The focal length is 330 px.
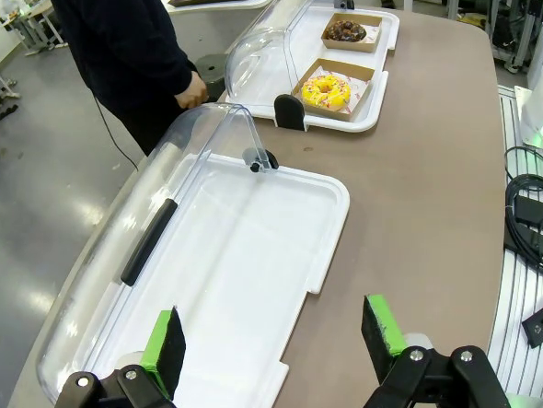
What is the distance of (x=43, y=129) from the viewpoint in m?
2.553

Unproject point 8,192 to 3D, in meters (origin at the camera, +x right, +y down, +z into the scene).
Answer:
(-2.225, -0.109, 2.201)

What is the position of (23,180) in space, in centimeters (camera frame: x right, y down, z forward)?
(-205.8, -20.6, 222.3)

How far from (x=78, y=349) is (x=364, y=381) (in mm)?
337

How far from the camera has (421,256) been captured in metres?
0.442

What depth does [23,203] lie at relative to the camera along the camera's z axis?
2.076 metres

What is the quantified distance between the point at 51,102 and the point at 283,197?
3374 millimetres

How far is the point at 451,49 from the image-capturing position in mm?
669

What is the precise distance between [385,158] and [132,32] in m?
0.500

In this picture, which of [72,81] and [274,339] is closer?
[274,339]

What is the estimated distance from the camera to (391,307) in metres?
0.414

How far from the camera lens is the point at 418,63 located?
2.156 feet

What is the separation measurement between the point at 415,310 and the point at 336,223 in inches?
6.55

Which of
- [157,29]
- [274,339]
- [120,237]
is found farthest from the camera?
[157,29]

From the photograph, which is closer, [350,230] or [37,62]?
[350,230]

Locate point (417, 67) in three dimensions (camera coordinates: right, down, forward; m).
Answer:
(0.325, -0.302, 0.649)

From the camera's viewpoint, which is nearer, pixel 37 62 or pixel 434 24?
pixel 434 24

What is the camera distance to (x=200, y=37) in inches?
95.77

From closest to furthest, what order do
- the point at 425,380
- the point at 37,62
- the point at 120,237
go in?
the point at 425,380
the point at 120,237
the point at 37,62

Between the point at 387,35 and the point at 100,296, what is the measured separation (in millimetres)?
800

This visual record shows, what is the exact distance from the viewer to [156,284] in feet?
1.606

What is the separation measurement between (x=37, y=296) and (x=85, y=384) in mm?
2124

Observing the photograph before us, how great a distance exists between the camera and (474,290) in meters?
0.399
